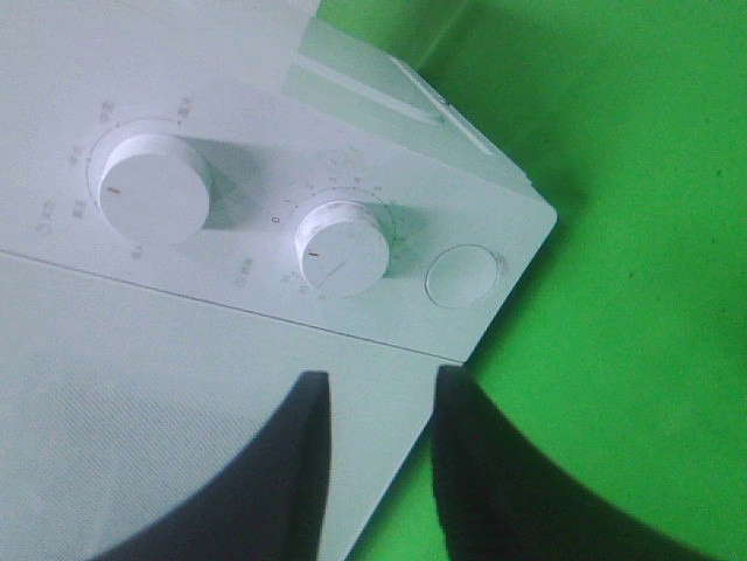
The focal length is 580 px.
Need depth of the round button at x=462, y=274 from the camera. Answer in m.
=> 0.263 m, roughly.
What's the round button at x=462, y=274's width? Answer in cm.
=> The round button at x=462, y=274: about 3.4 cm.
